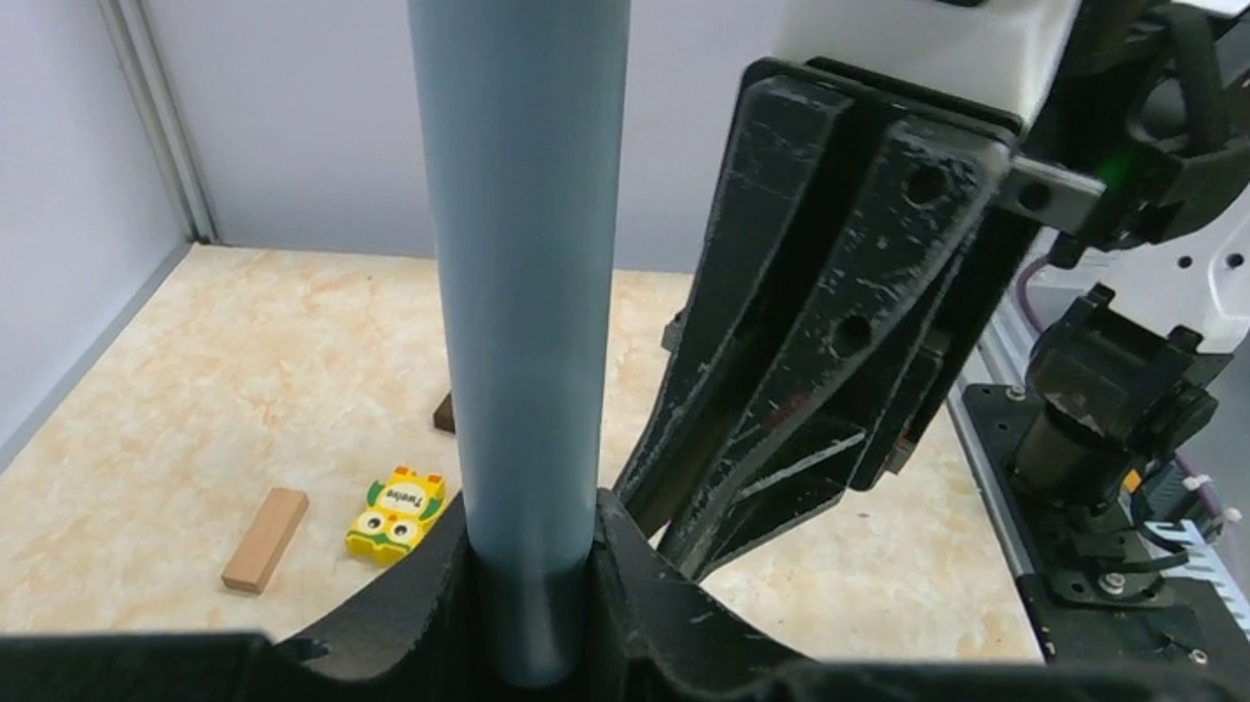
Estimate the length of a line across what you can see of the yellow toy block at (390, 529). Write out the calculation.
True span ≈ 6.5 cm
Edge pixels: (375, 559), (418, 475)
Apparent span = √((418 − 375)² + (559 − 475)²) = 94 px
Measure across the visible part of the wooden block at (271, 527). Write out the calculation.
True span ≈ 7.5 cm
Edge pixels: (239, 589), (291, 490)
Apparent span = √((291 − 239)² + (589 − 490)²) = 112 px
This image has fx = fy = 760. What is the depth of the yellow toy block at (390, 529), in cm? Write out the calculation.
Distance from the camera = focal length × true span / apparent span = 760 × 6.5 / 94 = 52.6 cm
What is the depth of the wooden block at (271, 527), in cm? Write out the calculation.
Distance from the camera = focal length × true span / apparent span = 760 × 7.5 / 112 = 50.9 cm
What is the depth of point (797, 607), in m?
0.463
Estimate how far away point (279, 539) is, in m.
0.490
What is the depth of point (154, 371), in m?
0.631
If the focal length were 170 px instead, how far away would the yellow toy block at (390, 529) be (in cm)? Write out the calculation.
Distance from the camera = focal length × true span / apparent span = 170 × 6.5 / 94 = 11.8 cm
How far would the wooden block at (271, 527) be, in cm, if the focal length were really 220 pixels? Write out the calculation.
Distance from the camera = focal length × true span / apparent span = 220 × 7.5 / 112 = 14.7 cm
